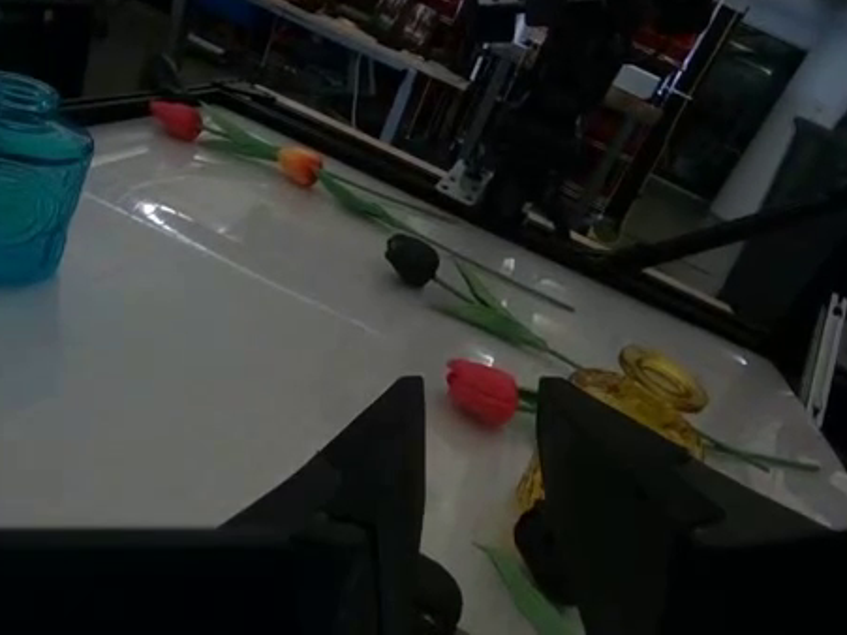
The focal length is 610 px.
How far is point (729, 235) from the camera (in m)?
0.68
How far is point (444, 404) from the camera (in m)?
0.38
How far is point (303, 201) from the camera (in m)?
0.57
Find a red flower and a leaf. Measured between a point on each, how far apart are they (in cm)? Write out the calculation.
Red flower: at (485, 397), depth ≈ 36.8 cm
Leaf: at (534, 607), depth ≈ 25.9 cm
Gap across the image ≈ 7.4 cm
Depth gap = 36.8 - 25.9 = 10.9 cm
Total distance = sqrt(gap across the image^2 + depth gap^2) = sqrt(7.4^2 + 10.9^2) = 13.2 cm
